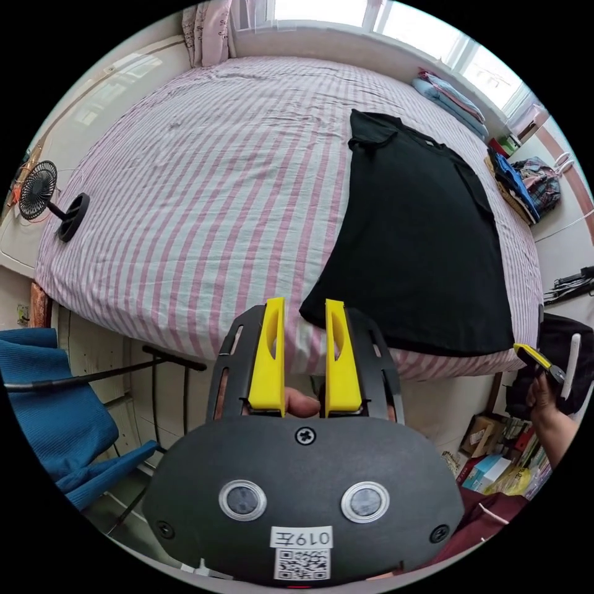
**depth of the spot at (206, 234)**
From the viewpoint of this photo, the spot at (206, 234) is 23.9 cm away.

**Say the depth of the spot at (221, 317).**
Seen from the camera, the spot at (221, 317) lies at a depth of 22.3 cm.

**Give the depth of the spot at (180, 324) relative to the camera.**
The distance from the camera to the spot at (180, 324) comes out to 22.0 cm.

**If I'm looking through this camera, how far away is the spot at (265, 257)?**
In camera coordinates, the spot at (265, 257) has a depth of 23.9 cm.

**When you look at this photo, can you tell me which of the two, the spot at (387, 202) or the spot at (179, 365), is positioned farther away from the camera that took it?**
Of the two, the spot at (387, 202) and the spot at (179, 365), the farther is the spot at (179, 365).

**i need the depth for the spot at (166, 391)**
The camera depth at the spot at (166, 391) is 70.0 cm.

